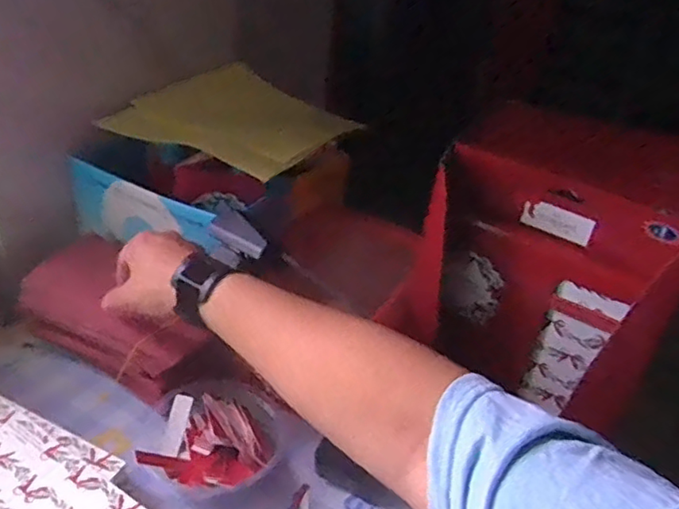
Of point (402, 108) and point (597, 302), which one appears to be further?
point (402, 108)

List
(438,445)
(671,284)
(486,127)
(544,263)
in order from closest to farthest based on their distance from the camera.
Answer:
(438,445) → (671,284) → (544,263) → (486,127)

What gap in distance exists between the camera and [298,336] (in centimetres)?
38.9

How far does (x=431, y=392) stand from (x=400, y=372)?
0.02 metres

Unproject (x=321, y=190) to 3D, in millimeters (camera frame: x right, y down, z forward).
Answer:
(-20, -70, 652)

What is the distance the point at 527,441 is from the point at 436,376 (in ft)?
0.22

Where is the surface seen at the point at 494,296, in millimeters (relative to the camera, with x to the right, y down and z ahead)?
(137, 38, 541)

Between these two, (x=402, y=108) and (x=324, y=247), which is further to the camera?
(x=402, y=108)

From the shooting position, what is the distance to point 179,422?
0.50m

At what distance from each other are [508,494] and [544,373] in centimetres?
28.1

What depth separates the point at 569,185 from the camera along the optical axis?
19.10 inches

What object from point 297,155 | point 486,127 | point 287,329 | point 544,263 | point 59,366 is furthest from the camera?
point 486,127

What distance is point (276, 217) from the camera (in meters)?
0.59

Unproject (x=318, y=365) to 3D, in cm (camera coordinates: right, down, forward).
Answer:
(-1.4, 7.0, 37.5)

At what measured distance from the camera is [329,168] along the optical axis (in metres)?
0.68

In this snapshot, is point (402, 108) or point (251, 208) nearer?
point (251, 208)

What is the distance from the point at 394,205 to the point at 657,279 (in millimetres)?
456

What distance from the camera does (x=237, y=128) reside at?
26.13 inches

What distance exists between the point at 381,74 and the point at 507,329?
0.37 m

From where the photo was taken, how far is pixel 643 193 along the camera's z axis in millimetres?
630

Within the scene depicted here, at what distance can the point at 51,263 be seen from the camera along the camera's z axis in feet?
1.86

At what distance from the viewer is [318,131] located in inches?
27.87

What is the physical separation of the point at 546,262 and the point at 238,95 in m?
0.45
